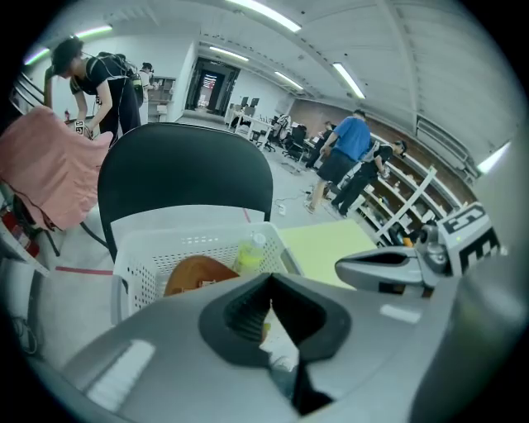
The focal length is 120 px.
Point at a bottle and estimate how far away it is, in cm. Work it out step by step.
Pixel: (250, 253)
Endpoints: (238, 250), (262, 257)
Span in the image = sqrt((262 - 238)^2 + (257 - 250)^2) = 25 px
Physical span ≈ 6.0 cm
Depth = focal length * physical span / span in the image = 120 * 6.0 / 25 = 28.8 cm
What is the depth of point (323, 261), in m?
0.56
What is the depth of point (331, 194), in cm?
285.2
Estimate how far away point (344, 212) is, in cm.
214.1
